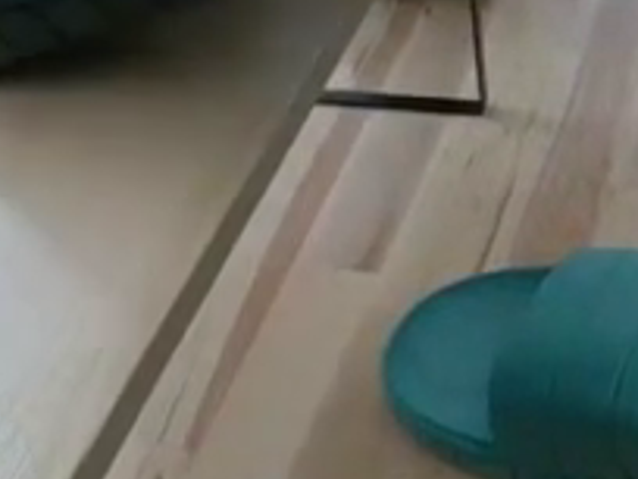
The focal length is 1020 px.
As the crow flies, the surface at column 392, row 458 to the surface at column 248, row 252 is 14.8 cm.
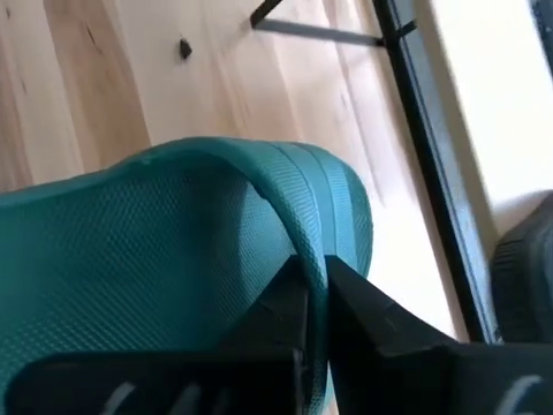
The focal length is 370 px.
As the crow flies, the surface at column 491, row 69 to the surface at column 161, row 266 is 25.0 cm.
